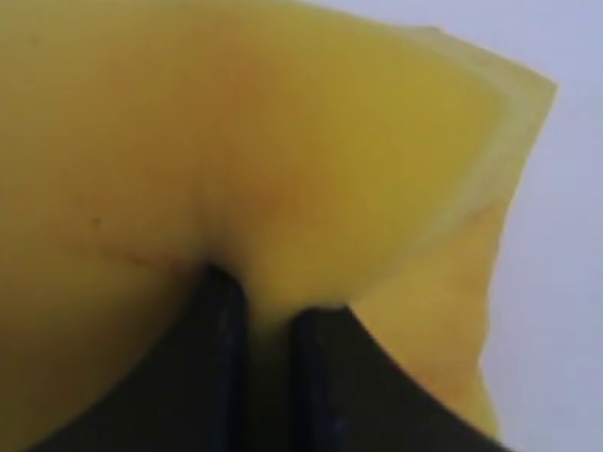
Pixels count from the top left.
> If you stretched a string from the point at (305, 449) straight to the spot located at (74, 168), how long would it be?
About 8.5 cm.
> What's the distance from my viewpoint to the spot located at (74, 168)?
About 13.7 cm.
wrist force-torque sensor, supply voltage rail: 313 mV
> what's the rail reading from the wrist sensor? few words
313 mV
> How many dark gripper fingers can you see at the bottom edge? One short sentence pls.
There are two dark fingers at the bottom edge.
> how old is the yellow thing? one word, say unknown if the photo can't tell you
Unknown
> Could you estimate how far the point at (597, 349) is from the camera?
About 16.2 cm.
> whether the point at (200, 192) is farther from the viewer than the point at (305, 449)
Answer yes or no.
Yes.
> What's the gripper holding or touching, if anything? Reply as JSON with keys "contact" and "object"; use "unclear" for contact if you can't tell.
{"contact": "unclear", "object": "blurry yellow sheet-like item right at the gripper"}
